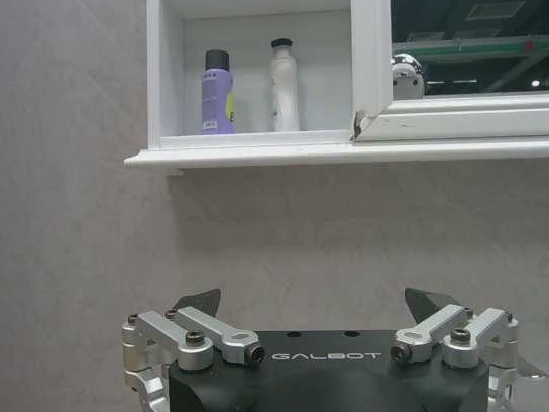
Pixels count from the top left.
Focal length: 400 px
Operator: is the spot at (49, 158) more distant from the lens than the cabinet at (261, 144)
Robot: Yes
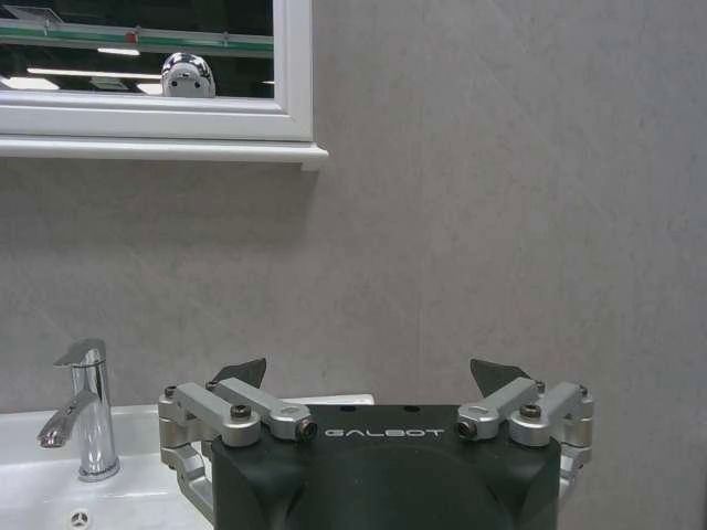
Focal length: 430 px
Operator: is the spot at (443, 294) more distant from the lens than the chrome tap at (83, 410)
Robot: Yes
